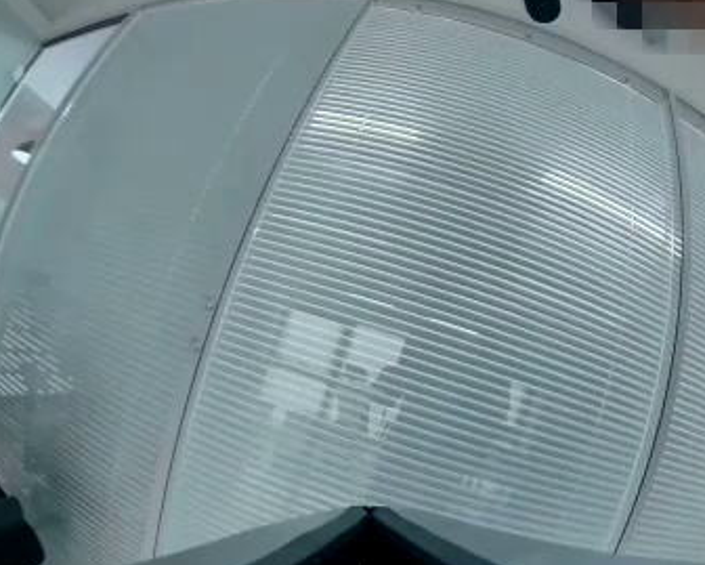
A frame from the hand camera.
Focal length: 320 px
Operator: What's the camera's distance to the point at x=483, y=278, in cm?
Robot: Around 68.9 centimeters.
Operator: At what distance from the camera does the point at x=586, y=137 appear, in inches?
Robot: It's 31.2 inches away.
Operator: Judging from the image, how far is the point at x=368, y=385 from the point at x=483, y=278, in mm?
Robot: ~353 millimeters
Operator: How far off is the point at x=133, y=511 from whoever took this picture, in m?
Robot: Roughly 0.575 meters from the viewpoint.
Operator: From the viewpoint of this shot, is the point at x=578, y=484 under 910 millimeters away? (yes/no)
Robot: yes
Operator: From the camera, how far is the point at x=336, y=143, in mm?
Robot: Approximately 825 millimeters.
